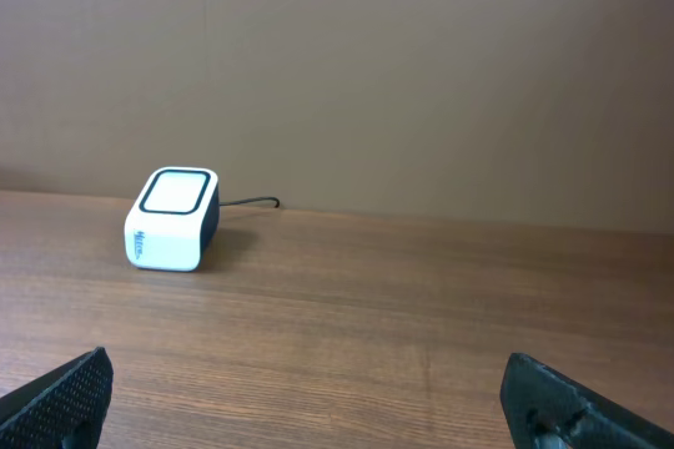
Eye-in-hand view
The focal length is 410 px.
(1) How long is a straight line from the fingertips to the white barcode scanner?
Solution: 39.2 cm
